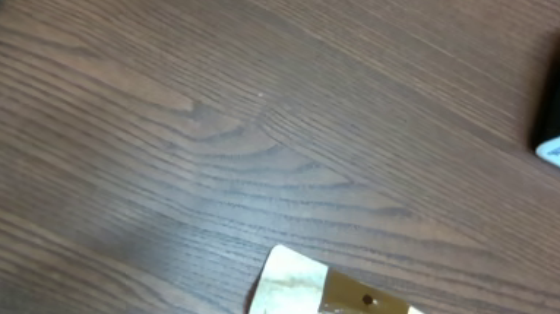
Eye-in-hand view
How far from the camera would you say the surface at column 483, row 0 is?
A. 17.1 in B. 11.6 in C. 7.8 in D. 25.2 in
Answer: A. 17.1 in
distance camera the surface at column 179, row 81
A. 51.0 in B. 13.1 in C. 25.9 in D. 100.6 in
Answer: B. 13.1 in
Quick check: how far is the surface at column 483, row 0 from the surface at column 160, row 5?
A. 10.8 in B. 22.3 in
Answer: A. 10.8 in
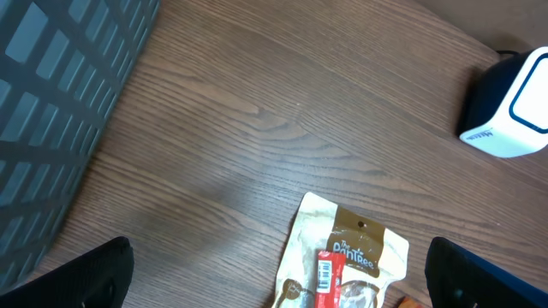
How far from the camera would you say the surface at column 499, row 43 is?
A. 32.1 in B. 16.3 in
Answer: B. 16.3 in
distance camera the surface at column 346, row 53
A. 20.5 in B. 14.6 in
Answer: B. 14.6 in
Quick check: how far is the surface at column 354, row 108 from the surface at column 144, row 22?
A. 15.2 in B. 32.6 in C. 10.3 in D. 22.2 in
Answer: C. 10.3 in
